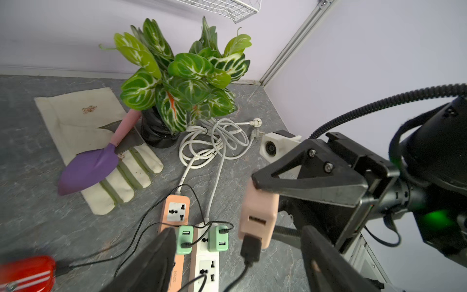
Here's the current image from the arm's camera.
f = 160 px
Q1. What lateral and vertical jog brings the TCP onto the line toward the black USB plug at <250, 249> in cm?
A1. right by 1.0cm, then down by 2.0cm

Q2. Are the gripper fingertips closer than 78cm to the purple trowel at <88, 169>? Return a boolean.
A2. true

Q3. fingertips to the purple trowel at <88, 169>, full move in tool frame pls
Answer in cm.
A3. left by 27.4cm, then down by 9.0cm, then forward by 19.1cm

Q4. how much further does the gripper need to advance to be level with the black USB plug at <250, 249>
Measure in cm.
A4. around 0.6cm

